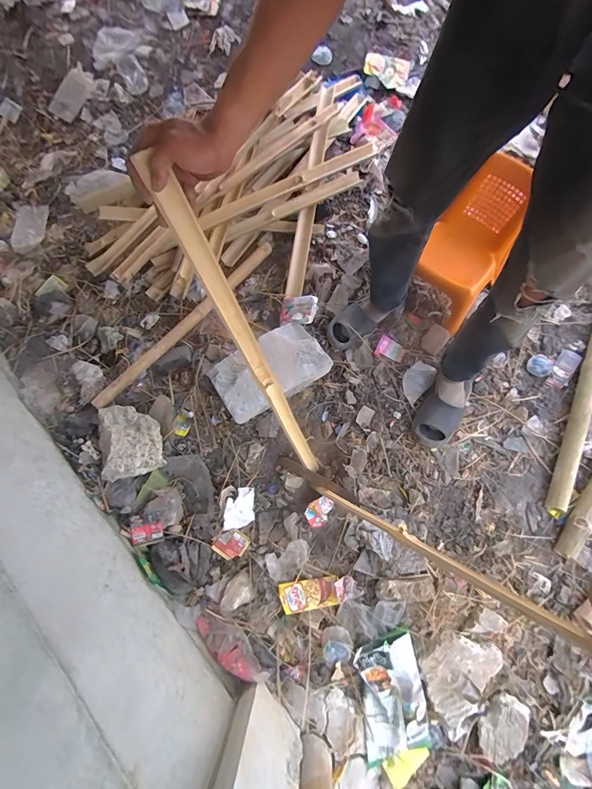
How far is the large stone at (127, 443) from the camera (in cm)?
105.9
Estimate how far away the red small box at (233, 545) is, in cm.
102.6
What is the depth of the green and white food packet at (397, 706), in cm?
90.7
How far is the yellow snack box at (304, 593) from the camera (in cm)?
98.1
